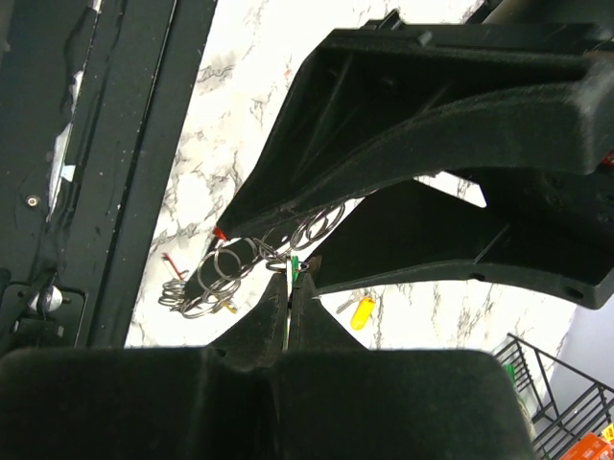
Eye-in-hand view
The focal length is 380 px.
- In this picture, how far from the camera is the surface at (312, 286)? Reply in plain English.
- 0.128 m, roughly.
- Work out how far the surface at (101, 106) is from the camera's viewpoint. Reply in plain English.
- It's about 0.371 m away.
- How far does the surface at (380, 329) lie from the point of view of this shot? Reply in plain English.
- Its depth is about 0.527 m.
